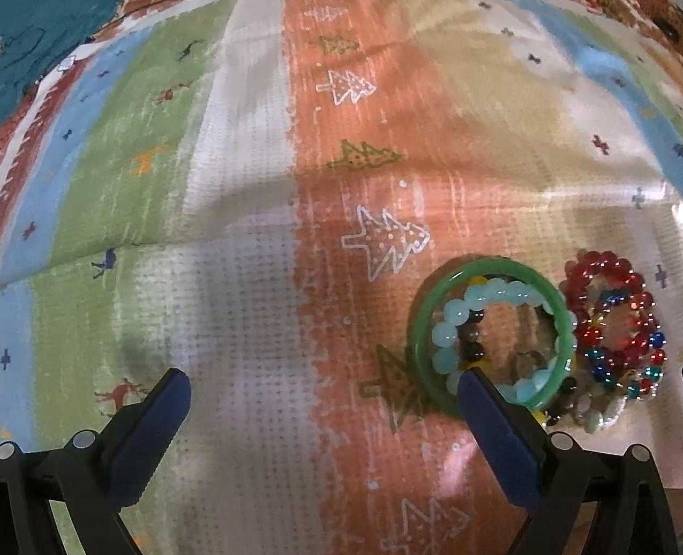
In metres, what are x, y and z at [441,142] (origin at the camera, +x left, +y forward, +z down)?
(-0.062, 0.183, -0.082)

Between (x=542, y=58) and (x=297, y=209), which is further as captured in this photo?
(x=542, y=58)

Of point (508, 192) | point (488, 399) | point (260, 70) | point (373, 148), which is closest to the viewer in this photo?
point (488, 399)

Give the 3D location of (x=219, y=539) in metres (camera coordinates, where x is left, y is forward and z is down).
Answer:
(0.051, 0.101, 0.113)

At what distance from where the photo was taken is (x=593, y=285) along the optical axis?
144mm

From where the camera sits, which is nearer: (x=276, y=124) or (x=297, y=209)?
(x=297, y=209)

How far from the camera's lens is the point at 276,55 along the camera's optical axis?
22.4 centimetres

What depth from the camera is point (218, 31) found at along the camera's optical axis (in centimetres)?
25.5

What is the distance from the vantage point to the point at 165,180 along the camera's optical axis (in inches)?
6.96

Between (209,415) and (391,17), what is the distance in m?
0.36

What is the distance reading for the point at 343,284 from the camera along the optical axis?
0.491 ft

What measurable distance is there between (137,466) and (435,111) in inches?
9.40

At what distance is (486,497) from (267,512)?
0.10 metres

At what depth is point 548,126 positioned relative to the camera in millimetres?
186

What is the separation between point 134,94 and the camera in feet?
0.74

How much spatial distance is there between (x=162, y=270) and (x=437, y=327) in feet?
0.43

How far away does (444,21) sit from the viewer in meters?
0.25

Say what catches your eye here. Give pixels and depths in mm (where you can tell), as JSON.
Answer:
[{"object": "pale blue bead bracelet", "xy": [447, 329]}, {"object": "striped cloth", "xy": [239, 302], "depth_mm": 144}, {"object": "red bead bracelet", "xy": [610, 302]}]
